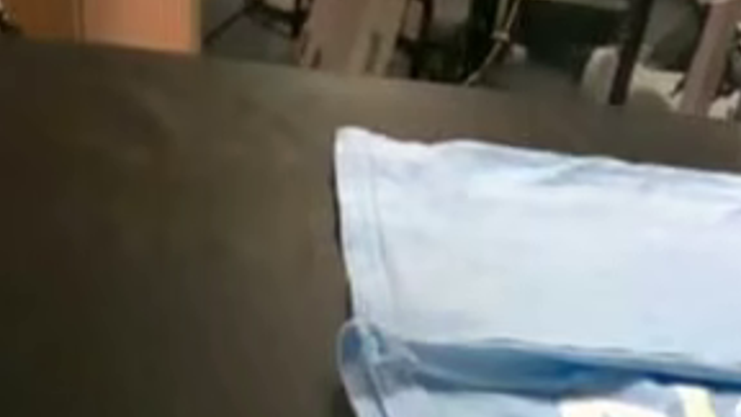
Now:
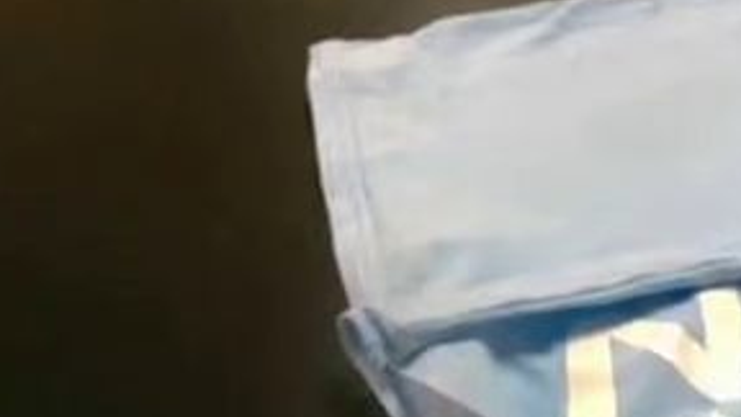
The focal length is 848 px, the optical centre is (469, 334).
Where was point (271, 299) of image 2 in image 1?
out of view
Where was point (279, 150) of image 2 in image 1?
[5, 344]
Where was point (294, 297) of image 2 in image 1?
out of view
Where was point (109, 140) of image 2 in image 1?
out of view
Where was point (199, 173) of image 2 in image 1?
out of view
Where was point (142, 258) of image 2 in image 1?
out of view
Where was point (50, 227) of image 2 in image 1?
out of view
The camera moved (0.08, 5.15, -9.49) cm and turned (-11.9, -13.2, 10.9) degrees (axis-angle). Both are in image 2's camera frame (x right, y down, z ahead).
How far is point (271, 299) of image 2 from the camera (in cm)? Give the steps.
In image 1: out of view, so can't triangulate
Depth by eye ≈ 32.4 cm
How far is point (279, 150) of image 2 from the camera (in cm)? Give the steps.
In image 1: (5, 344)
Lens distortion: small
Corrected for the turn = (5, 344) rotated by (11.9, 13.2, -10.9) degrees = (224, 237)
Shift in y = 237 - 150 = 87 px
Pixels from centre = 237 - 334 = -97 px
Depth = (focal length · move down - pixels from centre · move ahead) / shift = (848 · 5.15 - (-97) · (-9.49)) / 87 = (4367.2 - 920.53) / 87 = 3446.67 / 87 = 39.6 cm
